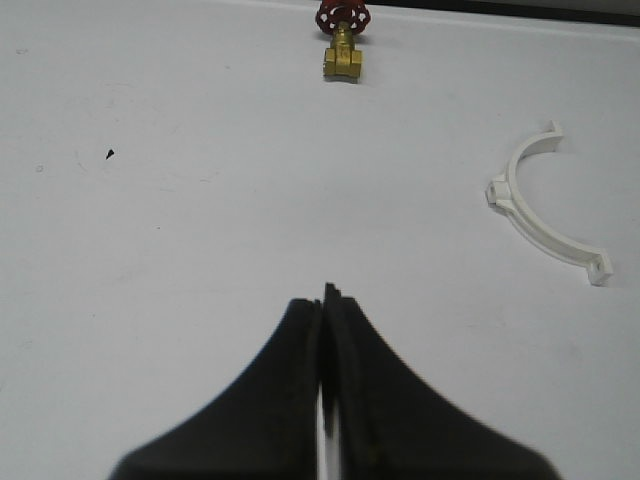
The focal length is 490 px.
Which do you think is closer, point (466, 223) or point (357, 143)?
point (466, 223)

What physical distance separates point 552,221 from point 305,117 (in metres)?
0.222

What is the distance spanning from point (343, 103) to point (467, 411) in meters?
0.293

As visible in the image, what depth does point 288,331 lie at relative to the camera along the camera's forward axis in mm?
101

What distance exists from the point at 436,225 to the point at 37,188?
301mm

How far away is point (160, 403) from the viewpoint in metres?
0.292

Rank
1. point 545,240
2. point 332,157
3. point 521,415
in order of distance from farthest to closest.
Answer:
1. point 332,157
2. point 545,240
3. point 521,415

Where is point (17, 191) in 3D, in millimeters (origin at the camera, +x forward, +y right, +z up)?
(362, -222, 19)

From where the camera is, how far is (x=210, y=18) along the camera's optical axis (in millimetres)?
495

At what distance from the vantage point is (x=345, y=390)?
0.252 feet

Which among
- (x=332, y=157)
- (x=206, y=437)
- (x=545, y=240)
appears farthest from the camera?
(x=332, y=157)

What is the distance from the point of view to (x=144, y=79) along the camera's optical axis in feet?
1.440

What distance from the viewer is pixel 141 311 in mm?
322

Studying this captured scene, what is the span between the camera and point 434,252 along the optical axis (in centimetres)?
36.9

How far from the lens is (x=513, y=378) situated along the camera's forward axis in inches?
12.64

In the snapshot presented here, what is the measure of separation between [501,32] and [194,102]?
33.3cm

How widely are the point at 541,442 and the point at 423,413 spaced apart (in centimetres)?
28.3

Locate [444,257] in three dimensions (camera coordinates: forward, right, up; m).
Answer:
(0.367, 0.093, -0.030)

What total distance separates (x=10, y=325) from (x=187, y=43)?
0.292 m

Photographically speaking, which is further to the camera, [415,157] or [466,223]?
[415,157]

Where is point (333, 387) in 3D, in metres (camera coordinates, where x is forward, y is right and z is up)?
(0.094, 0.002, -0.032)

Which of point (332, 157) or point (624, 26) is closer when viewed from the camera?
point (332, 157)

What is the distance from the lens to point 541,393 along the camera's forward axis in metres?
0.317
